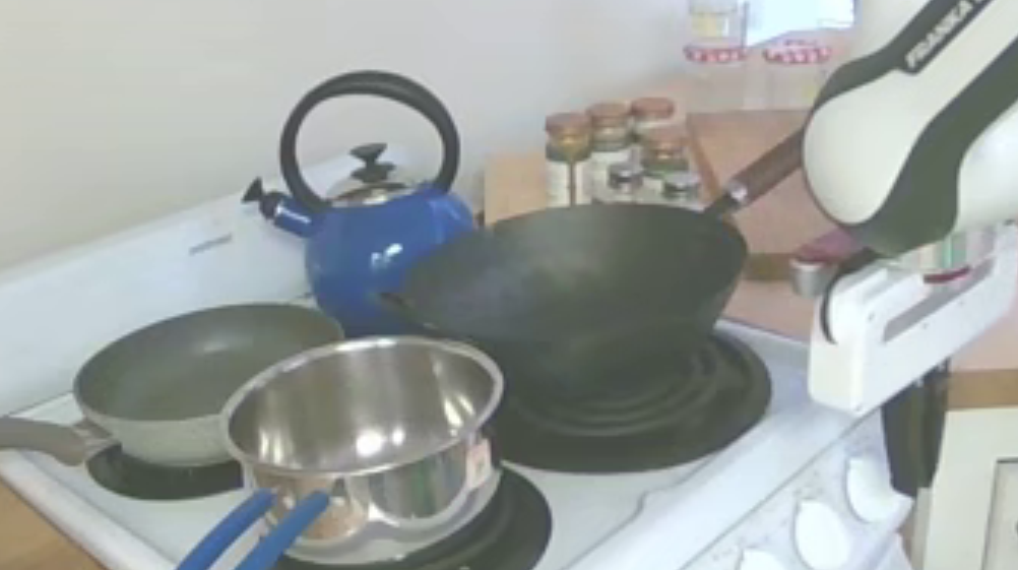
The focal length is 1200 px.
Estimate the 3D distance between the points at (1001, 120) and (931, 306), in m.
0.232
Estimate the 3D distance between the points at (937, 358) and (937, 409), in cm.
4.8
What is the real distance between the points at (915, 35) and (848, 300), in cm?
19.6
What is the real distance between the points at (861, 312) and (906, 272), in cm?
5.2
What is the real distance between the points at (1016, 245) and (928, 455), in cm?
15.0
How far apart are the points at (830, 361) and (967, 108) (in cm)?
21.7
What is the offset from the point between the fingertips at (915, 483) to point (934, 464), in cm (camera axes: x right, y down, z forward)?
0.8, -1.4, -1.1
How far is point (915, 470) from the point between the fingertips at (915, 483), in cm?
2.2
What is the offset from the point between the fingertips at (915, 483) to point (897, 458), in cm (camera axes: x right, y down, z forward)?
-1.6, -1.8, -1.1
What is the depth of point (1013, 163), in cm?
58.0
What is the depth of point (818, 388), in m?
0.716
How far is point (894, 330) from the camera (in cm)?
71.9
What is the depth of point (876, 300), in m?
0.695
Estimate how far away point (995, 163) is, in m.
0.575
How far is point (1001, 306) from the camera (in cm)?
80.1
